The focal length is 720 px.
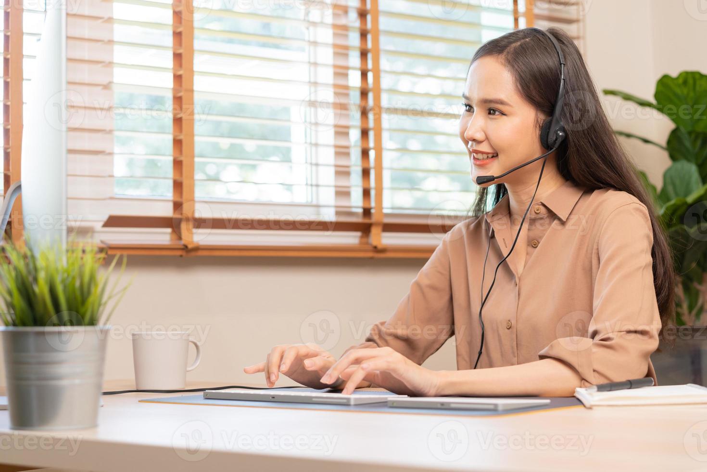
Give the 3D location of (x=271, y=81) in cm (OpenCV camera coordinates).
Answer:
(-26, -49, 227)

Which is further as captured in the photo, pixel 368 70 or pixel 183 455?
pixel 368 70

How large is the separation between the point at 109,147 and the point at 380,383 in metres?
1.23

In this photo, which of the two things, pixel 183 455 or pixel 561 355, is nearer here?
pixel 183 455

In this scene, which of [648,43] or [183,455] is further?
[648,43]

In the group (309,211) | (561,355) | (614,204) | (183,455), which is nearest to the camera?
(183,455)

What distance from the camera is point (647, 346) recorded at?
44.3 inches

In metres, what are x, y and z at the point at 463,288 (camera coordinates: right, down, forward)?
(0.24, 0.11, 1.58)

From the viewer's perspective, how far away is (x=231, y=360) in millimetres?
2125

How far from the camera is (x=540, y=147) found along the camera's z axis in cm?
150

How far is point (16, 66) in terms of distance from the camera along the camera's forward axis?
1874mm

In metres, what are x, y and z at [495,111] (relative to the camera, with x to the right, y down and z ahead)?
(0.29, -0.26, 1.48)

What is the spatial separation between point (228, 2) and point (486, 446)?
1.95m

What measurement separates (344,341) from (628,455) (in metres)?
1.82

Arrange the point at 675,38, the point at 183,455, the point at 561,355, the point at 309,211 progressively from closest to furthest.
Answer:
the point at 183,455 < the point at 561,355 < the point at 309,211 < the point at 675,38

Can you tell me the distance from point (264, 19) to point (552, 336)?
1.42 metres

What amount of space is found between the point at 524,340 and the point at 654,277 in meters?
0.28

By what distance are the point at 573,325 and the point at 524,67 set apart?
0.53 meters

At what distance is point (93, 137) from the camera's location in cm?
199

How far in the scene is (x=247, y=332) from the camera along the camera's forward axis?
2.15m

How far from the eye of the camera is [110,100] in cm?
201

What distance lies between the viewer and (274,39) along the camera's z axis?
2293mm

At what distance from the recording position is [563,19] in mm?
2775
